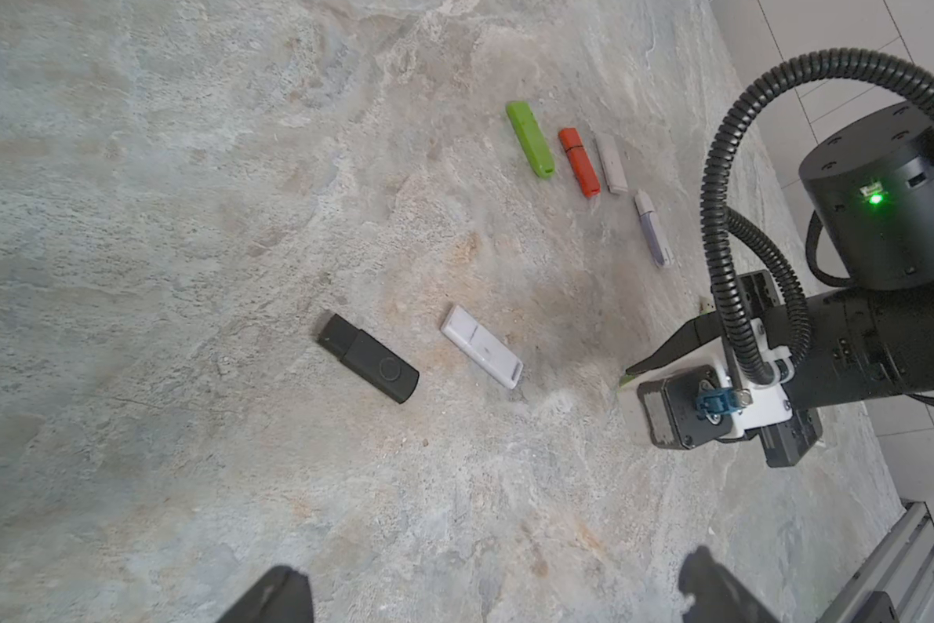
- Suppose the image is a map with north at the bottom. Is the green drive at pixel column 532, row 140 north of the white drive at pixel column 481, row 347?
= no
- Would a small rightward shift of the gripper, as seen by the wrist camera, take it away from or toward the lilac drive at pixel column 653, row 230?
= toward
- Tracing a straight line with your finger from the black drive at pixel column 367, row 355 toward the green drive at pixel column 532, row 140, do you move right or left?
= right
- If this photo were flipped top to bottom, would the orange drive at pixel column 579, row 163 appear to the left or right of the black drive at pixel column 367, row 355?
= right
